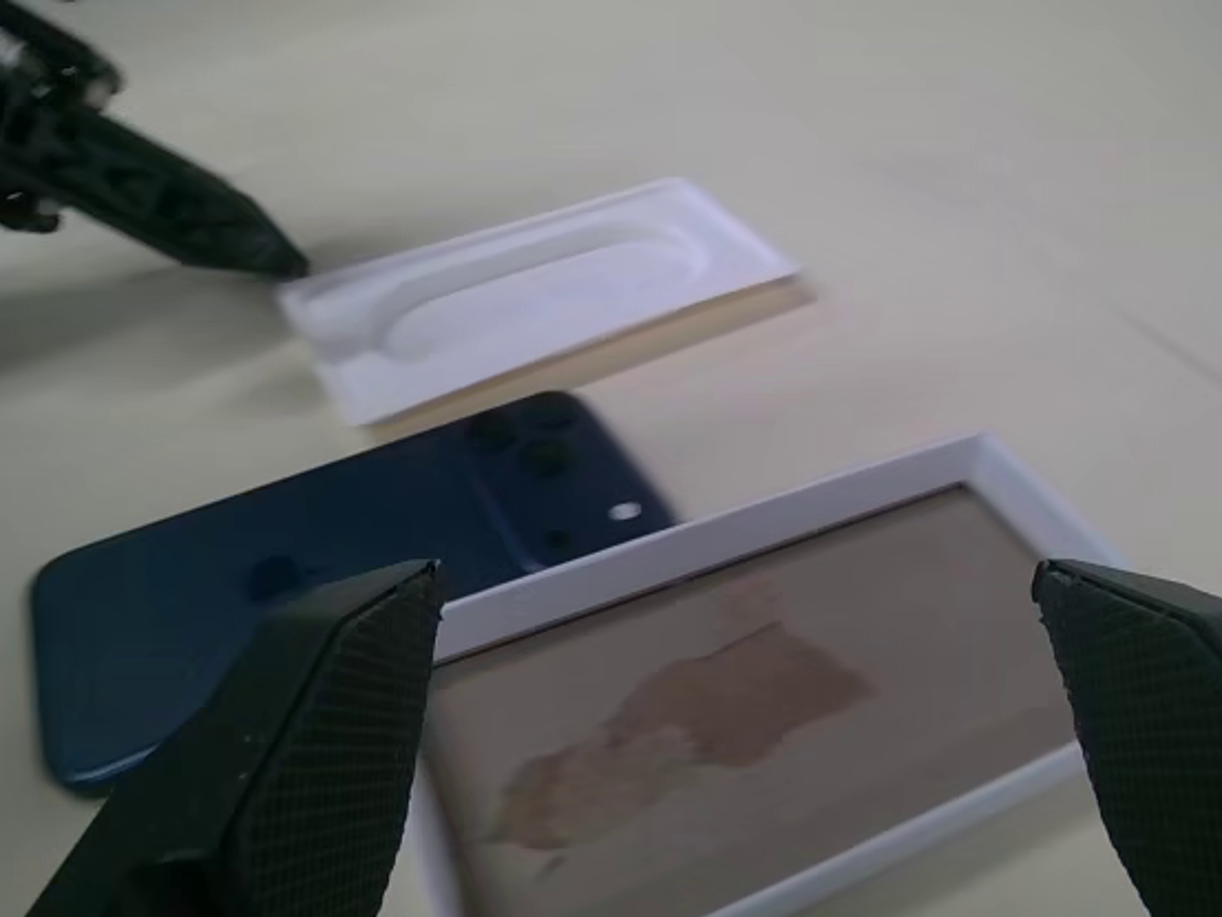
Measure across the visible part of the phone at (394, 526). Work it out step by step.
Physical size ≈ 15.4 cm
Opposite edges: (38, 693), (604, 429)
Size in pixels = sqrt((604 - 38)^2 + (693 - 429)^2) = 625 px
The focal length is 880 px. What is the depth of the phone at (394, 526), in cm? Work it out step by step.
Depth = focal length * physical size / size in pixels = 880 * 15.4 / 625 = 21.7 cm
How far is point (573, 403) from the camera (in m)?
0.263
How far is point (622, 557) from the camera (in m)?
0.212
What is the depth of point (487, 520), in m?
0.230
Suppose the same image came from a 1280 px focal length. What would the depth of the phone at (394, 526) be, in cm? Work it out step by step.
Depth = focal length * physical size / size in pixels = 1280 * 15.4 / 625 = 31.5 cm
